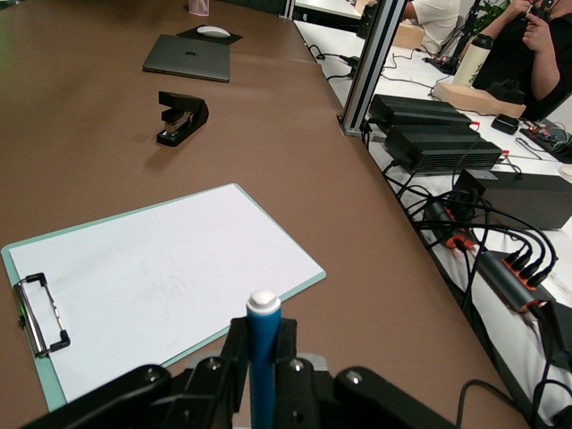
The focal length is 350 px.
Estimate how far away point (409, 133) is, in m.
0.747
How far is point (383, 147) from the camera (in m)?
0.804
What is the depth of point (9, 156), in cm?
50.1
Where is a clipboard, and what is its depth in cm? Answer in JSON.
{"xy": [153, 281], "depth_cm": 38.6}
